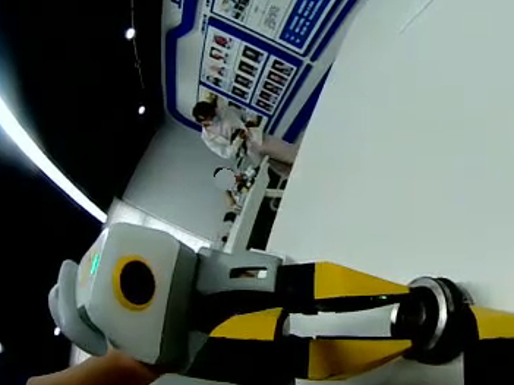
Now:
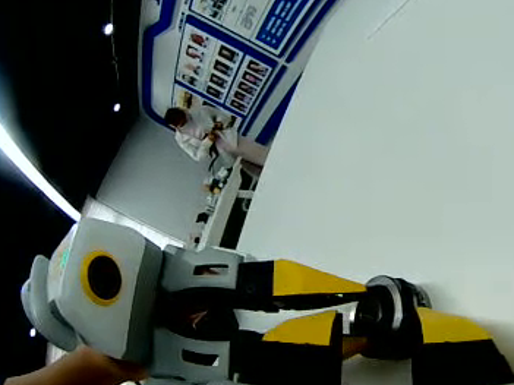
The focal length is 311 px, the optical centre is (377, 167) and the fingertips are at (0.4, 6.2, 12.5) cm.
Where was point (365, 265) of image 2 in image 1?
[403, 265]
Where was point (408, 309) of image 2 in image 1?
[456, 309]
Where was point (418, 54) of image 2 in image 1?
[450, 51]
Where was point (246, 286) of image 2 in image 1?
[286, 288]
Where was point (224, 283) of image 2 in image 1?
[262, 286]
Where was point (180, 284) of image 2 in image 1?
[216, 287]
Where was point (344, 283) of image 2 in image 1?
[387, 284]
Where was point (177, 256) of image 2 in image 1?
[212, 259]
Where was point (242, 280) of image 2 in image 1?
[281, 283]
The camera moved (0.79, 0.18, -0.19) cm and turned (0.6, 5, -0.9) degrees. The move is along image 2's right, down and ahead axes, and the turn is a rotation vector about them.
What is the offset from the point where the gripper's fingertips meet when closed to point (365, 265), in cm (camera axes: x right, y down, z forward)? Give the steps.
Same point in image 1: (403, 265)
Lens distortion: too large to triangulate
Depth ≈ 19.5 cm
Right of the camera ≈ -0.8 cm
Down from the camera ≈ 6.4 cm
Offset = (right, down, depth) - fingertips = (-0.8, 6.4, 19.5) - (0.4, 6.2, 12.5) = (-1.2, 0.2, 7.0) cm
Between the fingers? no
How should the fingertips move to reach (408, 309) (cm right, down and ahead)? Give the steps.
Same point in image 1: (456, 309)
Lens distortion: too large to triangulate
Depth ≈ 12.5 cm
Right of the camera ≈ 1.4 cm
Down from the camera ≈ 6.2 cm
Offset = (right, down, depth) - fingertips = (1.4, 6.2, 12.5) - (0.4, 6.2, 12.5) = (1.0, 0.0, 0.0) cm
Between the fingers? yes
